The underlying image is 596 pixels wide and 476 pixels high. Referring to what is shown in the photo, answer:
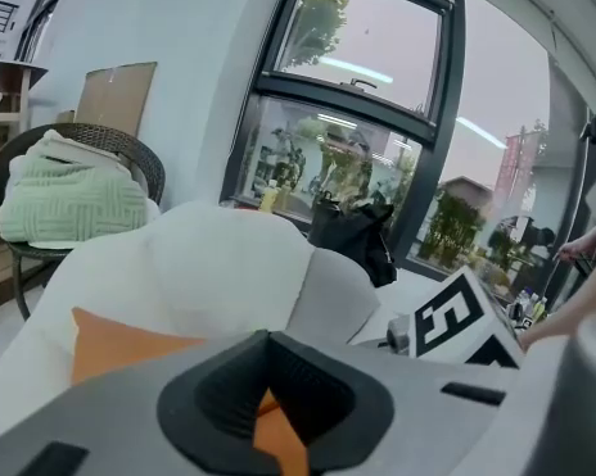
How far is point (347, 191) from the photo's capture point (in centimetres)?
100.8

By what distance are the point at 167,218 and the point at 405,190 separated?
3.483ft

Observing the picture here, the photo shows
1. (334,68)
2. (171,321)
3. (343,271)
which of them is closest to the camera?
(171,321)

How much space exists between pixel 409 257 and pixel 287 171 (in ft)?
2.603

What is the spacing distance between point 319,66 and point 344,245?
0.873m

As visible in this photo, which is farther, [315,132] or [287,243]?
[315,132]

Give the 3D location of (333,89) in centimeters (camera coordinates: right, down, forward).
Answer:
(18.2, -68.2, 76.9)

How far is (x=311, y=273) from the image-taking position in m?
0.554

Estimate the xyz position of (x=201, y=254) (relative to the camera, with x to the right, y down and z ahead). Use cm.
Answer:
(-21.8, 3.8, 40.1)

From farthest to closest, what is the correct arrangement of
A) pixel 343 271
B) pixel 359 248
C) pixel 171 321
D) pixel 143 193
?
pixel 359 248 > pixel 343 271 > pixel 143 193 > pixel 171 321

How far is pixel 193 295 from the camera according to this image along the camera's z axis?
1.215 ft

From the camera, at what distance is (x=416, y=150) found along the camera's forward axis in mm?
892

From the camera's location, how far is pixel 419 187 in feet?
2.812

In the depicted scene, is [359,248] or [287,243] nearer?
[287,243]

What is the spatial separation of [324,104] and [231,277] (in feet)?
2.901

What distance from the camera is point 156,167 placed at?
0.542m

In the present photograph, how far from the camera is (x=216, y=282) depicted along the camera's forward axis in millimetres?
409

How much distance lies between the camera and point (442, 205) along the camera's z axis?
0.946m

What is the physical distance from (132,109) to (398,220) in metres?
1.375

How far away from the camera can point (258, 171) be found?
102.2 centimetres

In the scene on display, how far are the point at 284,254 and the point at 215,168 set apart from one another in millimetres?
528

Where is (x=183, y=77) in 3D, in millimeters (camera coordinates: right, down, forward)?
(-418, -627, 532)

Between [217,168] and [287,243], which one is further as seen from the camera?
[217,168]
